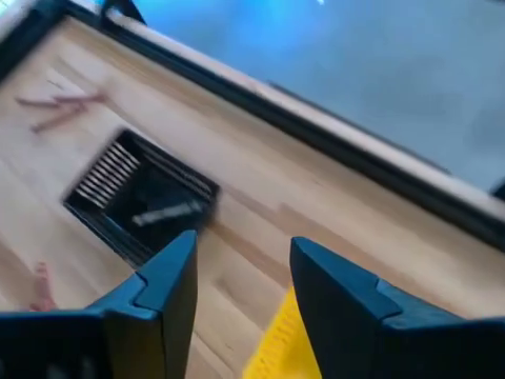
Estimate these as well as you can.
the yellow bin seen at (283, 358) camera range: 12.1 in
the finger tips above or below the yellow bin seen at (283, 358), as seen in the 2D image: above
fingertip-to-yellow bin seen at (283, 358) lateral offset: right 1.8 in
